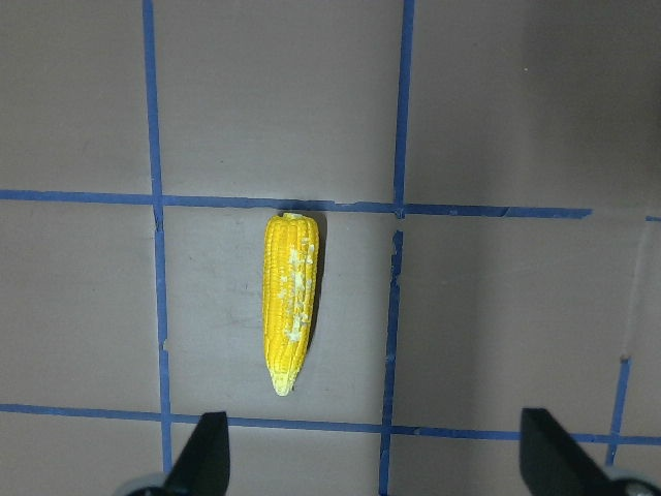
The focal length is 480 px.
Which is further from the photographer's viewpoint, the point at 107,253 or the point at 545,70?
the point at 107,253

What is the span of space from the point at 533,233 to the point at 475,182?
0.076 metres

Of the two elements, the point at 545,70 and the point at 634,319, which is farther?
the point at 634,319

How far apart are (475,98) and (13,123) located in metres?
0.445

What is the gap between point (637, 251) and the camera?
0.467 metres

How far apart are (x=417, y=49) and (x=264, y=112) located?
0.153 meters

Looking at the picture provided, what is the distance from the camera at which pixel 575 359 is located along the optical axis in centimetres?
49.1

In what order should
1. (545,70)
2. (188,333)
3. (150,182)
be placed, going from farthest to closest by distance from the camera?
(188,333) > (150,182) > (545,70)

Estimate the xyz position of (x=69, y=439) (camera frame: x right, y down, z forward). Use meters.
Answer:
(-0.295, 0.212, 0.534)

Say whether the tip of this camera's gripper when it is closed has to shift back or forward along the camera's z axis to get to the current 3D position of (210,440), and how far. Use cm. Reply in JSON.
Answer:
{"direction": "back", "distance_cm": 3.3}

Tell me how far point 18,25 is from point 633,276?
0.639m

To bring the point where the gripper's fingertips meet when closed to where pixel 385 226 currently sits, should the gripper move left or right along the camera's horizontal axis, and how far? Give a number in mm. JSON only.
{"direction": "right", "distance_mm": 39}

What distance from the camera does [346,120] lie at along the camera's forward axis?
17.85 inches

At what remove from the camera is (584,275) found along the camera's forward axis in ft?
1.554

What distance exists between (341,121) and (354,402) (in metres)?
0.291

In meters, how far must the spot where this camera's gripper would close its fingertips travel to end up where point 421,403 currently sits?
0.373

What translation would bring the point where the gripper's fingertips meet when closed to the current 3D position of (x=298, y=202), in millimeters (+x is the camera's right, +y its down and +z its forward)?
(-46, -105, 311)

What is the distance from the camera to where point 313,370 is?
0.506 meters

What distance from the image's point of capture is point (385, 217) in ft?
1.544

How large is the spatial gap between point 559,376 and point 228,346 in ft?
1.134

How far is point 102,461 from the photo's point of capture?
538mm

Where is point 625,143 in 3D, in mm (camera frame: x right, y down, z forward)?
(273, -100, 447)

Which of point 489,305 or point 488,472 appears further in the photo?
point 488,472

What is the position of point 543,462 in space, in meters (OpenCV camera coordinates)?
(0.057, 0.057, 0.129)

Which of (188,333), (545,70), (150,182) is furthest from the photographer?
(188,333)

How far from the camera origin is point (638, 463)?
0.512 metres

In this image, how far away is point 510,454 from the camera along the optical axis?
0.516 m
